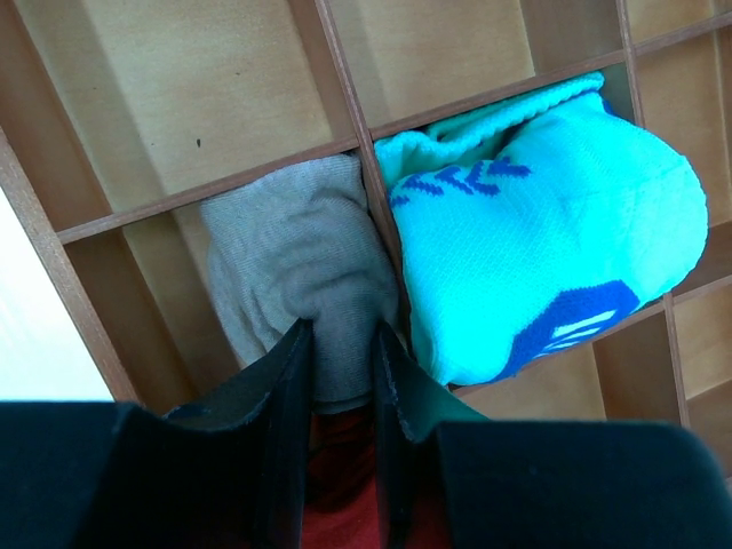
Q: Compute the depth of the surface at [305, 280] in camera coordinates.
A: 13.7 centimeters
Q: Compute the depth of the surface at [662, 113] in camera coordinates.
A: 18.6 centimeters
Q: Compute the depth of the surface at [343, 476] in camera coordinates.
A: 13.6 centimeters
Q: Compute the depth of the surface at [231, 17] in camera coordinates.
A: 14.8 centimeters
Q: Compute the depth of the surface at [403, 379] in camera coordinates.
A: 9.5 centimeters
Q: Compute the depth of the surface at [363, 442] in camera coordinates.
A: 14.4 centimeters
